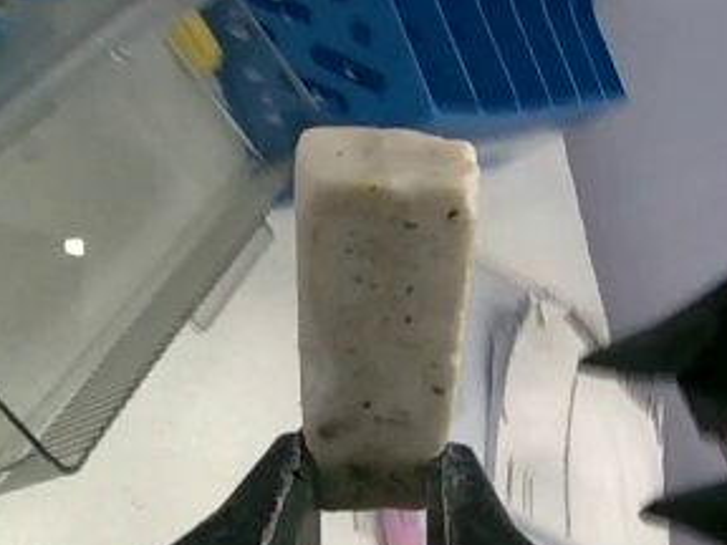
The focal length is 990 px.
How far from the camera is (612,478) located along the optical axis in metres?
0.79

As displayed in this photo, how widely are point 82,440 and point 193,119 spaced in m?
0.28

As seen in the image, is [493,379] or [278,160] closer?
[278,160]

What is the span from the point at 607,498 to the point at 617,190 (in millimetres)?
359

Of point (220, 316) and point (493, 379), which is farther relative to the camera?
point (493, 379)

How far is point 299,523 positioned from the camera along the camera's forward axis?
0.11 m

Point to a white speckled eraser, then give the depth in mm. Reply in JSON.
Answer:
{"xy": [379, 311], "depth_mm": 121}

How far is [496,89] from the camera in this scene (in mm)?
622

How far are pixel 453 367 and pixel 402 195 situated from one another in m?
0.03

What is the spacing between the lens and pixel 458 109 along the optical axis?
0.56 metres

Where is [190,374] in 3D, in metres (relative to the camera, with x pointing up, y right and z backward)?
(-0.052, -0.087, -0.504)

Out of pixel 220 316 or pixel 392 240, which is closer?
pixel 392 240

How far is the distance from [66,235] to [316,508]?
394 millimetres

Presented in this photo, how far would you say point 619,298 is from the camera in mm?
986

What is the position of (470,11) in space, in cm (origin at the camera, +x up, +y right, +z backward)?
(16.2, 6.8, -62.8)

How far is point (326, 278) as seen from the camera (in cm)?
11.8

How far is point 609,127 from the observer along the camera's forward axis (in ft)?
3.37

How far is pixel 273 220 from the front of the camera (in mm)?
596
